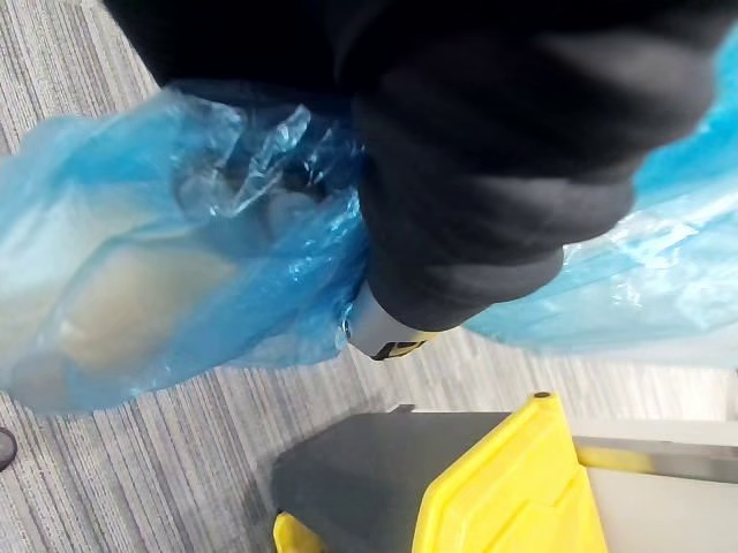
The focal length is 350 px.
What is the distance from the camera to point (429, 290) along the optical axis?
0.108 m

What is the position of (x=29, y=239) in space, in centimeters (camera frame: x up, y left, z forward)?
(1.7, 12.5, 12.5)

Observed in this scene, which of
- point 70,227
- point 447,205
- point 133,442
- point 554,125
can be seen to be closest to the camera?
point 554,125

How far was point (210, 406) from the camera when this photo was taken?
2.204ft

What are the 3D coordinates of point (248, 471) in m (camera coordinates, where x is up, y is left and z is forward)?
(-0.365, 0.255, 0.691)

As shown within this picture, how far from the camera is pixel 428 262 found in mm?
97

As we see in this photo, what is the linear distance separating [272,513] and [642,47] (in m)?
0.857

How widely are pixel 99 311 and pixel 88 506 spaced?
641 mm

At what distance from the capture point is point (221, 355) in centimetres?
13.6

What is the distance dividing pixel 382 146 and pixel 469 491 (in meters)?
0.349

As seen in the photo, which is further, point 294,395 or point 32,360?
point 294,395

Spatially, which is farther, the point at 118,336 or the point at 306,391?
the point at 306,391

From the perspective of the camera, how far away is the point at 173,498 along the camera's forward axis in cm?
61.7

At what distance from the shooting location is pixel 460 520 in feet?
1.019

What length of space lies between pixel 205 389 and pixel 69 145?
0.650 m

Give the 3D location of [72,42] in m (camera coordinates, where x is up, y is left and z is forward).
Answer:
(0.441, 0.548, 0.618)

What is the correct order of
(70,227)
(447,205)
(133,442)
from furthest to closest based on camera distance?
(133,442)
(70,227)
(447,205)

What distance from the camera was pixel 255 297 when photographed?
4.88 inches

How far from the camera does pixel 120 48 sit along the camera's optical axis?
2.172 feet

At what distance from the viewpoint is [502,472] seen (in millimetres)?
343

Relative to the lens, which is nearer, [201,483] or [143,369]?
[143,369]

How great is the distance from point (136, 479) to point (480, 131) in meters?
0.764

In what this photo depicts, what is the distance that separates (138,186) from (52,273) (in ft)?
0.177
